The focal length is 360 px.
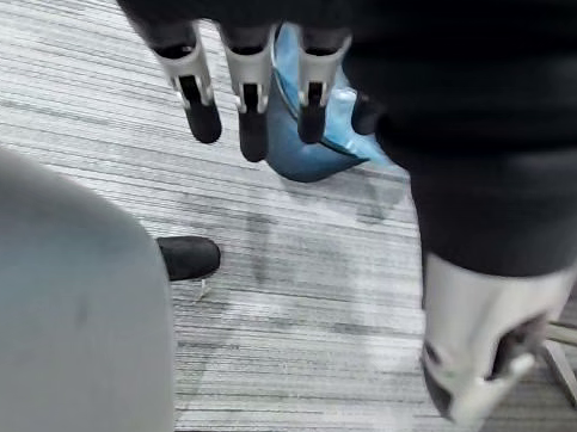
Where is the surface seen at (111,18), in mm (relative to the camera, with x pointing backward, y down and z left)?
(-556, -303, 271)

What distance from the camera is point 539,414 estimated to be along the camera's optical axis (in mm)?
678

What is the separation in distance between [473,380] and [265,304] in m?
0.509

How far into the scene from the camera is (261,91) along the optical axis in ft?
0.492

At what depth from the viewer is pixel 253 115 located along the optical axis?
158mm

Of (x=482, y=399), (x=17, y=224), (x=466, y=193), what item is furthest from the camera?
(x=17, y=224)

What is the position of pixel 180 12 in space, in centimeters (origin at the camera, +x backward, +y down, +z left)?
(-7.4, -4.1, 2.2)

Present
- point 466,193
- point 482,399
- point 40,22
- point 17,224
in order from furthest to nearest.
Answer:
point 40,22 > point 17,224 > point 482,399 > point 466,193

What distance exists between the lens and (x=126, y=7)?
7.6 centimetres

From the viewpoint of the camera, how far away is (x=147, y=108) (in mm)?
554

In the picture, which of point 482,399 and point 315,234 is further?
point 315,234

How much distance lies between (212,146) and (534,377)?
28.84 inches

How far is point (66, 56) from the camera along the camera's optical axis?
532 mm

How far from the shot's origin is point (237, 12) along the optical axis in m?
0.069

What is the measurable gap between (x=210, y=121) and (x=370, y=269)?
0.516 metres

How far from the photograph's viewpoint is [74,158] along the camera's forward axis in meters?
0.519

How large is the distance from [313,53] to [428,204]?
89mm

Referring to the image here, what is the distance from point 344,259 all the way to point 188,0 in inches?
22.35

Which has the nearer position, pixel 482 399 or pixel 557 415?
pixel 482 399

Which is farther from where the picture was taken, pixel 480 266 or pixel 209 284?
pixel 209 284

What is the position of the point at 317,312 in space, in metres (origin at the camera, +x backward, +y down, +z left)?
(-0.591, 0.157, -0.047)

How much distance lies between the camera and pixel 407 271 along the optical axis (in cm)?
64.4

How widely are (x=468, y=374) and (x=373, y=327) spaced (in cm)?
56.9
